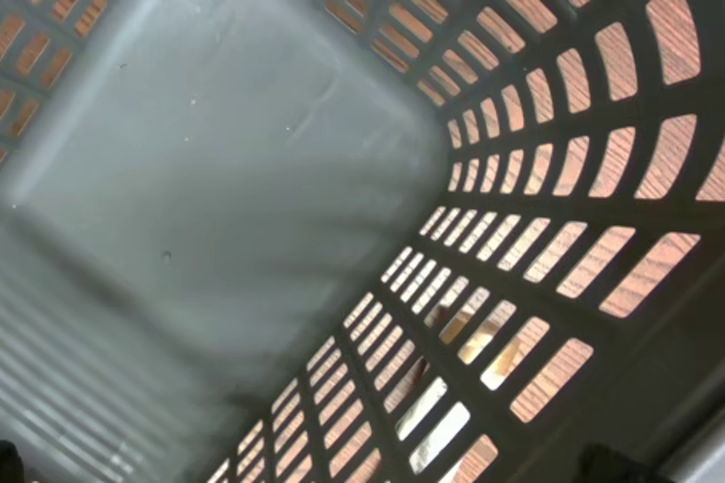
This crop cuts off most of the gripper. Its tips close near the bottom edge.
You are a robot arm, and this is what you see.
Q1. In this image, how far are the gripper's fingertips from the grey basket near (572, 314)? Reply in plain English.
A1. Distance from the fingertips to the grey basket near (572, 314): 4.0 inches.

